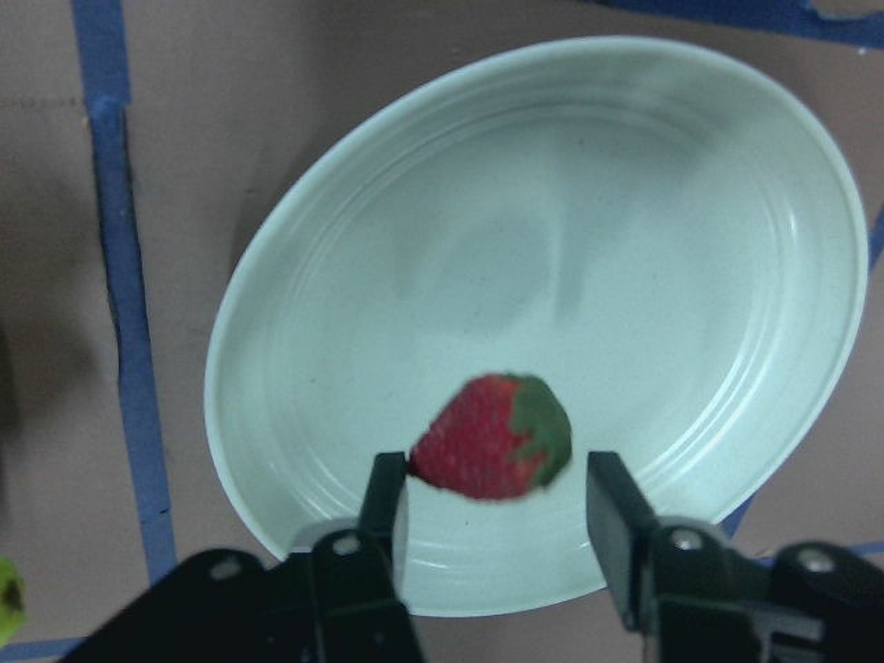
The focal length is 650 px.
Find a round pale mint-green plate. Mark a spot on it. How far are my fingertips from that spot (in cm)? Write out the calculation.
Where the fingertips would meet: pixel (499, 486), depth: about 15.9 cm
Round pale mint-green plate: pixel (615, 217), depth: about 18.4 cm
Forward = object depth - fingertip depth = 18.4 - 15.9 = 2.5 cm
Right of the fingertips: about 3.5 cm
Down from the fingertips: about -7.1 cm
Straight-line distance = sqrt(forward^2 + right^2 + down^2) = sqrt(2.5^2 + 3.5^2 + (-7.1)^2) = 8.3 cm
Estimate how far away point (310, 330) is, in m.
0.175
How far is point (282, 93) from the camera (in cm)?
15.3
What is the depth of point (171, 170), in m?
0.157
